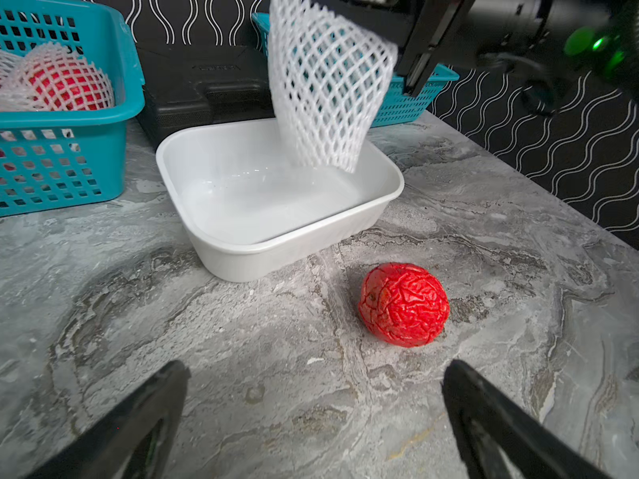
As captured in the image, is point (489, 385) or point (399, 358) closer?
point (489, 385)

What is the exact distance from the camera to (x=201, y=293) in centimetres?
23.5

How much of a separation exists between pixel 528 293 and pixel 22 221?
0.54m

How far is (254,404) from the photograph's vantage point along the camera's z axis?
0.641 ft

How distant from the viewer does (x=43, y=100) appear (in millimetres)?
252

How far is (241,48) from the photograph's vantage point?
44.5 centimetres

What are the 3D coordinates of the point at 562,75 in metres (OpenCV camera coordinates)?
(0.160, -0.101, 0.172)

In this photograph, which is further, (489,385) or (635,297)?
(635,297)

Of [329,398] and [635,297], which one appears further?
[635,297]

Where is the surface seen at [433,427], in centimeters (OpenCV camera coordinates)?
(8.9, 13.7, 21.6)

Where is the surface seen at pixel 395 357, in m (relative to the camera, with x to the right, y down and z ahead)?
(0.068, 0.097, 0.244)

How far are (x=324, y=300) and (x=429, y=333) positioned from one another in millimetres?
95

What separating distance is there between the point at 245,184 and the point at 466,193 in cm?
36.6

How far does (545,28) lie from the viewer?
157mm

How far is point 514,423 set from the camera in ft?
0.23

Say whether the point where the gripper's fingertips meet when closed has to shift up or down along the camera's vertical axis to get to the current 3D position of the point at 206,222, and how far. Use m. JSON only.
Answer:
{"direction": "up", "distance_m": 0.064}

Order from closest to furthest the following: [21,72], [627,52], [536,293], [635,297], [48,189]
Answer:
[627,52]
[48,189]
[21,72]
[536,293]
[635,297]

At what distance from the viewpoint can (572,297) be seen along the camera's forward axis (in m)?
0.35

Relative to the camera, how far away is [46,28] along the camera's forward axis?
0.30 metres

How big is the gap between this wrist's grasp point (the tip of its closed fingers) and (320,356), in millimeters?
138

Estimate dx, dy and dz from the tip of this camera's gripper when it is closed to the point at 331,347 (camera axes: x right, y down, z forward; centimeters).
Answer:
(1.0, 4.0, 13.7)

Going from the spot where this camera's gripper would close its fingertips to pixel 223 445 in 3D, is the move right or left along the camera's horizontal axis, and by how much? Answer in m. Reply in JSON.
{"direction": "left", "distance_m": 0.061}

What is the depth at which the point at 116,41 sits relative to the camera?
0.28 m

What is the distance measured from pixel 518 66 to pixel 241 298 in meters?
0.26

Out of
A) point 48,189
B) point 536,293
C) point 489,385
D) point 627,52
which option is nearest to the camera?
point 489,385

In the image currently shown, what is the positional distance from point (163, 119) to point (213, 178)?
78 mm

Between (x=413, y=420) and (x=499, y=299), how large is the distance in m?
0.18
